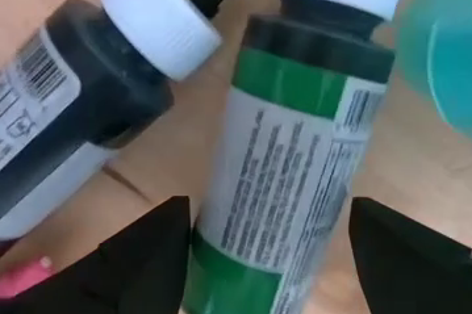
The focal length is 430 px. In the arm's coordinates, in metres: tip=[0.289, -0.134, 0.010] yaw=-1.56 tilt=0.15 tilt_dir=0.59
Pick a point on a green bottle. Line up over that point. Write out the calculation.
Green bottle: pixel (292, 176)
Spot straight below the gripper: (269, 216)
Gap right in the picture ≈ 0.004 m
Gap up in the picture ≈ 0.018 m
Picture right, in the arm's axes = (cos(yaw), sin(yaw)) = (cos(-1.56), sin(-1.56)) = (0.011, -1.000)
Picture up, in the arm's axes = (-sin(yaw), cos(yaw)) = (1.000, 0.011)
Move = gap right · picture right + gap up · picture up = 0.004 · (0.011, -1.000) + 0.018 · (1.000, 0.011) = (0.018, -0.004) m
Goal = tip + move = (0.289, -0.134) + (0.018, -0.004) = (0.307, -0.138) m
Distance to move = √(0.018² + (-0.004)²) = 0.018 m
Lined up before moving (within 0.02 m)? 0.018 < 0.02, so yes
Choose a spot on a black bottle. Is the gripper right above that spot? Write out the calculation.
Black bottle: pixel (30, 151)
Spot straight below the gripper: (269, 216)
Gap right in the picture ≈ -0.054 m
Gap up in the picture ≈ 0.021 m
Picture right, in the arm's axes = (cos(yaw), sin(yaw)) = (cos(-1.56), sin(-1.56)) = (0.011, -1.000)
Picture up, in the arm's axes = (-sin(yaw), cos(yaw)) = (1.000, 0.011)
Move = gap right · picture right + gap up · picture up = -0.054 · (0.011, -1.000) + 0.021 · (1.000, 0.011) = (0.020, 0.054) m
Goal = tip + move = (0.289, -0.134) + (0.020, 0.054) = (0.309, -0.080) m
Distance to move = √(0.020² + 0.054²) = 0.058 m
Lined up (within 0.02 m)? 0.058 ≥ 0.02, so no
